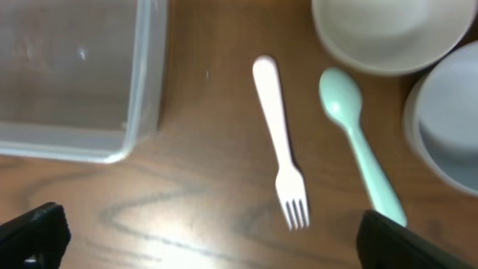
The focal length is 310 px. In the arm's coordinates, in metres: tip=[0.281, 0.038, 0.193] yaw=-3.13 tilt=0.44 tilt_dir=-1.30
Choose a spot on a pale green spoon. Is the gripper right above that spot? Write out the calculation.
Pale green spoon: at (339, 91)
Spot straight below the gripper: (234, 154)
Offset right in the image ≈ 0.094 m
Offset up in the image ≈ 0.060 m
Image right, in the arm's axes = (cos(yaw), sin(yaw)) = (cos(-3.13), sin(-3.13)) = (-1.000, -0.012)
Image up, in the arm's axes = (-sin(yaw), cos(yaw)) = (0.012, -1.000)
Move = offset right × image right + offset up × image up = 0.094 × (-1.000, -0.012) + 0.060 × (0.012, -1.000) = (-0.093, -0.061) m
Goal = tip + move = (0.281, 0.038) + (-0.093, -0.061) = (0.188, -0.023) m
Length of the move = √((-0.093)² + (-0.061)²) = 0.111 m
Lined up (within 0.02 m)? 0.111 ≥ 0.02, so no
